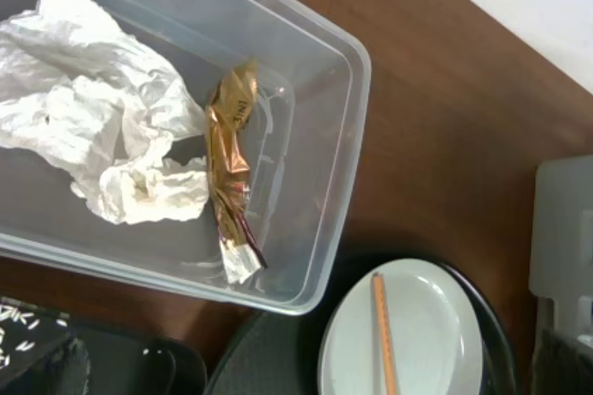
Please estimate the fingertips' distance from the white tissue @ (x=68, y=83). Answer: about 0.241 metres
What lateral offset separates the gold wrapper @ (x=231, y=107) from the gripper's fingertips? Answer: left: 0.060 metres
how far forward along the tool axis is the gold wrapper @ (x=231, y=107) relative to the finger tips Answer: about 0.252 metres
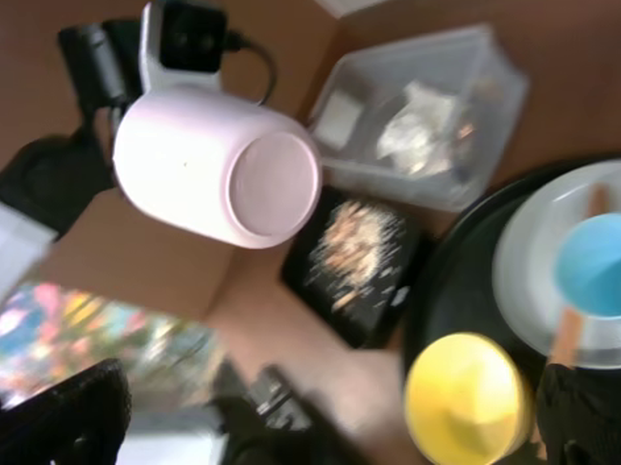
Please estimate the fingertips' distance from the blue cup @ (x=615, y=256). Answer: about 0.298 metres
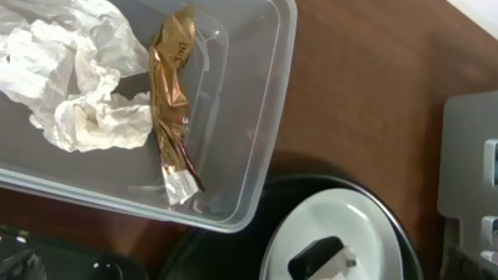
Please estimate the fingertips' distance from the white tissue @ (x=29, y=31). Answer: about 0.237 metres
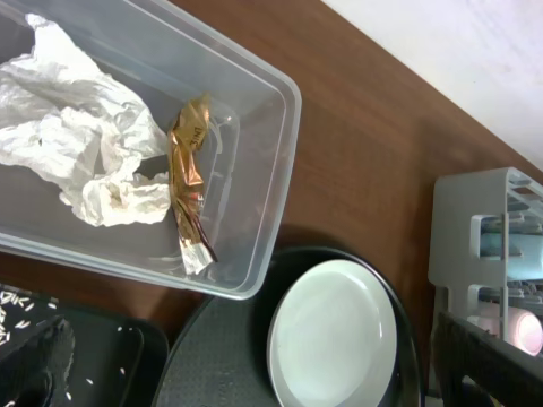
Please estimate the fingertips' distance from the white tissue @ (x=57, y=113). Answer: about 0.242 metres
